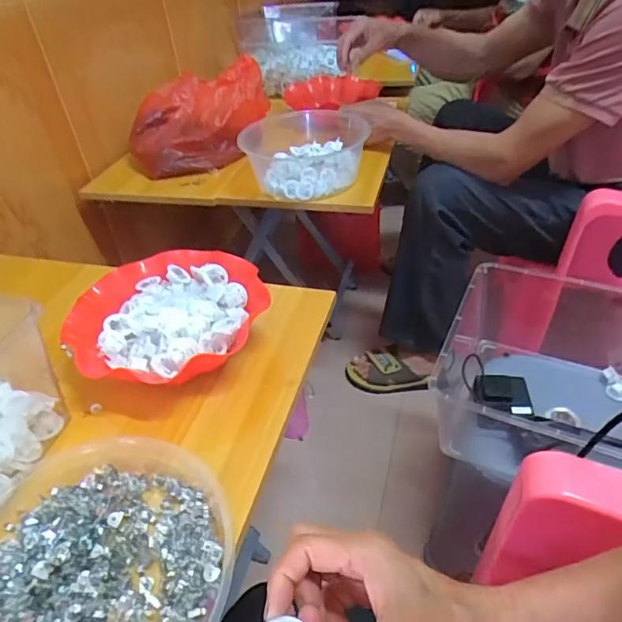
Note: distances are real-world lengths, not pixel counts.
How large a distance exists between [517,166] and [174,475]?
72.0 cm

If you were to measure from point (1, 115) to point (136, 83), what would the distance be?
0.728 metres

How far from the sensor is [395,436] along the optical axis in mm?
1101

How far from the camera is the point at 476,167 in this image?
34.06 inches

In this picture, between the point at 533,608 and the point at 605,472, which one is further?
the point at 605,472

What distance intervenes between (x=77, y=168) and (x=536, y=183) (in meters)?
0.906

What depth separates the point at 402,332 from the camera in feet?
3.698

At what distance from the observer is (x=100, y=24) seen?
4.332 ft

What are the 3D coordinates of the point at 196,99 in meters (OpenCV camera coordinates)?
(-0.239, -0.442, 1.022)

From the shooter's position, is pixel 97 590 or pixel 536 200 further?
pixel 536 200

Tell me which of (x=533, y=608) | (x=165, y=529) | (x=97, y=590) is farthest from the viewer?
(x=165, y=529)

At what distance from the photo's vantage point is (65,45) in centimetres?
100.0

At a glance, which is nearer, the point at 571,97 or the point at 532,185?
the point at 571,97

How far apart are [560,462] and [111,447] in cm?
41.5

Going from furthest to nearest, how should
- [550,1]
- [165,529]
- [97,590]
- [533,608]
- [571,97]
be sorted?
[550,1] > [571,97] > [165,529] > [97,590] > [533,608]

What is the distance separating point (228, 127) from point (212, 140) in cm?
5.2

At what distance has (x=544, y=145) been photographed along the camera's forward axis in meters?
0.787

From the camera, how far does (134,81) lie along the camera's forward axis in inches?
57.76

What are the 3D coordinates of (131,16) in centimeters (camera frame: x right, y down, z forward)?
(-46.7, -76.7, 127.6)

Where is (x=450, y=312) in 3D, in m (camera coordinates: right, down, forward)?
(0.299, 0.003, 1.053)

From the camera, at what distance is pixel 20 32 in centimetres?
83.0

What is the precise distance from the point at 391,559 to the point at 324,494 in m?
0.793

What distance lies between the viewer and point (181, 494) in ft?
1.460
